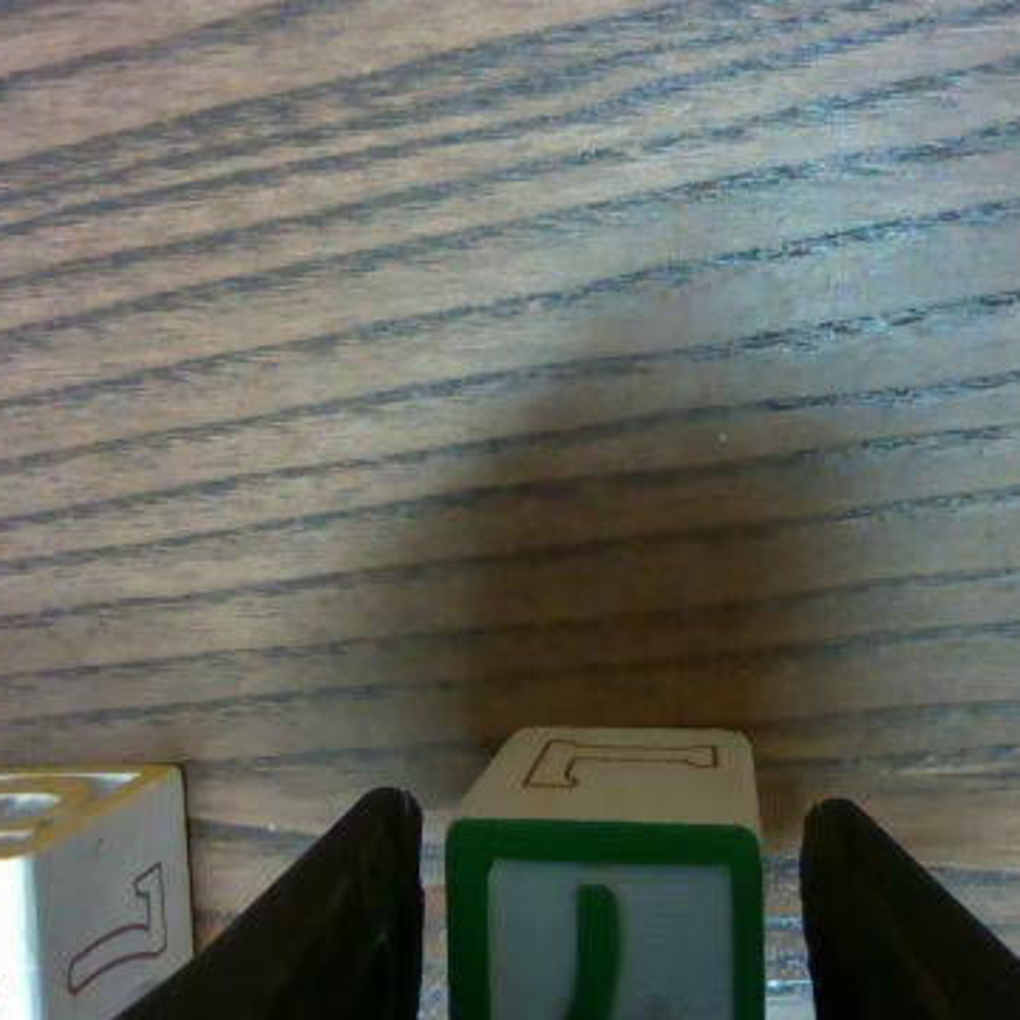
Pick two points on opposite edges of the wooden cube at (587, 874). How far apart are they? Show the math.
Physical size ≈ 2.6 cm
Opposite edges: (449, 874), (760, 874)
Size in the image = 760 - 449 = 311 px
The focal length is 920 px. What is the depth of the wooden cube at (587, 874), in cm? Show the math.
Depth = focal length · physical size / size in the image = 920 · 2.6 / 311 = 7.7 cm
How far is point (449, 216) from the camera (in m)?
0.113
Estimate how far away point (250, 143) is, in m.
0.115
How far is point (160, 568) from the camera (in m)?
0.118
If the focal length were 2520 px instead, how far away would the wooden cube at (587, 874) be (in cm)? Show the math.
Depth = focal length · physical size / size in the image = 2520 · 2.6 / 311 = 21.1 cm
